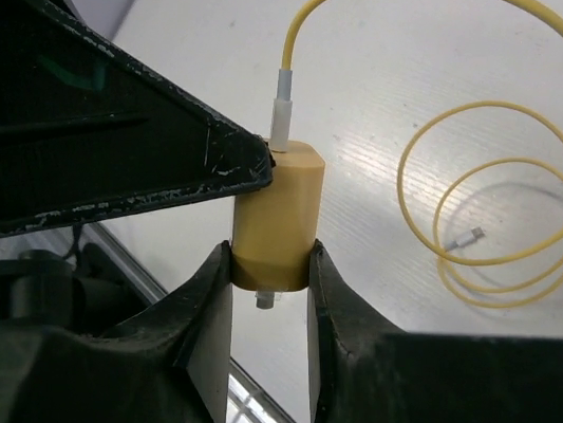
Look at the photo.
Roughly how far is the spot at (x=22, y=178) from the spot at (x=49, y=24) in the actual scene, in centimetres? Answer in a sentence.
Answer:
I get 3.8 cm.
How far does the spot at (x=45, y=245) lie from the point of view of this shot, in centimetres? Tell me briefly.
Answer:
Around 58.6 cm.
Nearer to camera: the spot at (x=348, y=139), or the spot at (x=554, y=272)? Tell me briefly.
Answer:
The spot at (x=554, y=272).
What's the depth of the spot at (x=49, y=24) in this frame, in centimetres? Tell me briefly.
Answer:
Around 9.9 cm.
